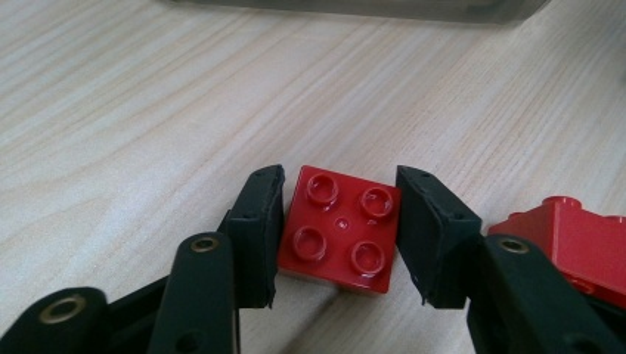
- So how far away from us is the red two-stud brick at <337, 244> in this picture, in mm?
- Close to 86 mm.
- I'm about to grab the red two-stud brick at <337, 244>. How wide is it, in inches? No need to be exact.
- I'd say 1 in.
